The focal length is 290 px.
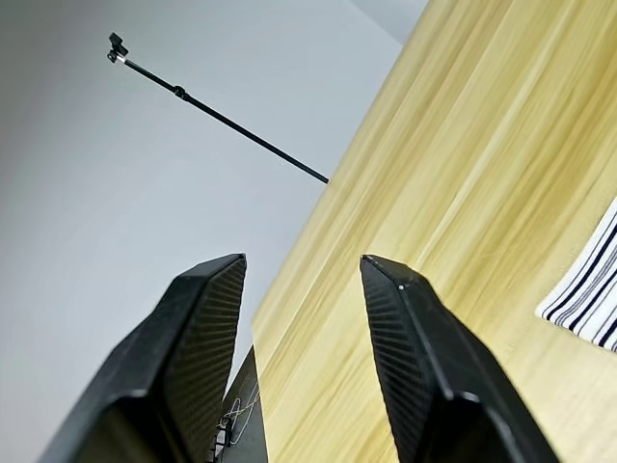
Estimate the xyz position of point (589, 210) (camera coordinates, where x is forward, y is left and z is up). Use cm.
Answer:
(25.7, -24.7, 3.3)

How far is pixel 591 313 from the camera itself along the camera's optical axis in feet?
0.73

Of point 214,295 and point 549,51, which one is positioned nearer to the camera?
point 214,295

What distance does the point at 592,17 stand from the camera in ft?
1.09

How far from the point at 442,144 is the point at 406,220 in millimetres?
143

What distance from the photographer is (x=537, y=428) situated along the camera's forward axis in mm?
45

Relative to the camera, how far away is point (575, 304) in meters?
0.24

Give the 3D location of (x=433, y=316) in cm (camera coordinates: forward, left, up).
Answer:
(6.3, -2.6, -1.5)

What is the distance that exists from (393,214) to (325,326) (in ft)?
0.81

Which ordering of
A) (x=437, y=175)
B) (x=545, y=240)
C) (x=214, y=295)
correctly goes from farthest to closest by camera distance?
(x=437, y=175) → (x=545, y=240) → (x=214, y=295)

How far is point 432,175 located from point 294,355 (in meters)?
0.44

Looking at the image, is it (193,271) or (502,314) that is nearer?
(193,271)

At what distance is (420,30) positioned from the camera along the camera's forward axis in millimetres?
834

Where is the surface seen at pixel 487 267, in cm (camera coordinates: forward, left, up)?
(32.1, -19.4, -2.2)

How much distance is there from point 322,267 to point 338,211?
165 mm

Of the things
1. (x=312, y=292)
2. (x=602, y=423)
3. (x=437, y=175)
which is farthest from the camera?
(x=312, y=292)

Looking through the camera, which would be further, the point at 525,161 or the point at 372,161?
the point at 372,161

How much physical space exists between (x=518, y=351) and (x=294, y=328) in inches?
18.94

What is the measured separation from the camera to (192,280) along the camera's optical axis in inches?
2.84

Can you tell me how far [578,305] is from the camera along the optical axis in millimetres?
234

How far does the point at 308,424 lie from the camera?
18.37 inches

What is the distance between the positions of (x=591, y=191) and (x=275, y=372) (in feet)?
2.02

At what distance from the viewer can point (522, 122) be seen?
36.5 cm
